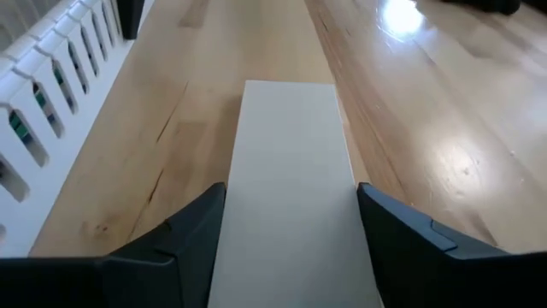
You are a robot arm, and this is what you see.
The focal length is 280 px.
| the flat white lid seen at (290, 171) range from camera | 4.2 inches. |
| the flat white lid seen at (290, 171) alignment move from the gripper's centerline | 0.2 inches to the left; 0.5 inches up. |
